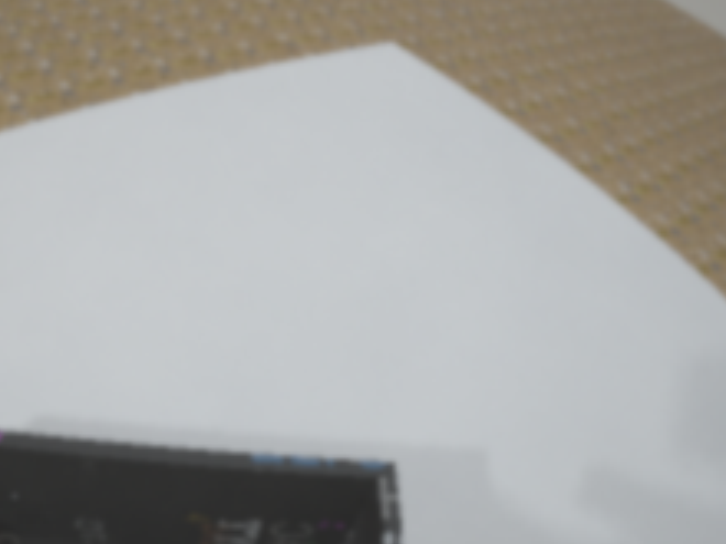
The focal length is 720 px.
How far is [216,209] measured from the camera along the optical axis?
0.365 meters

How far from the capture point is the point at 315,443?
0.901ft

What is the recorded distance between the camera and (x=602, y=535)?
0.274 meters

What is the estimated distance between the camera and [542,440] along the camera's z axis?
0.304 meters

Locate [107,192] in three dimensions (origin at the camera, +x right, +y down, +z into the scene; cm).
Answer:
(-13.2, -4.3, 35.7)

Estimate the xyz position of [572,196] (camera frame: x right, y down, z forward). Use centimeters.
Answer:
(13.7, -4.9, 45.6)

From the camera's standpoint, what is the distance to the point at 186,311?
309mm

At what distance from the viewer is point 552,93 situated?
102.49 inches

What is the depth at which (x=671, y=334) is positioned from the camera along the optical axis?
37.9 centimetres

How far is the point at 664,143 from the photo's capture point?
2.555 m

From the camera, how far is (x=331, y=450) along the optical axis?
10.80 inches

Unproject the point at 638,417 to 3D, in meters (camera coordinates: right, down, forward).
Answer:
(0.135, 0.065, 0.328)
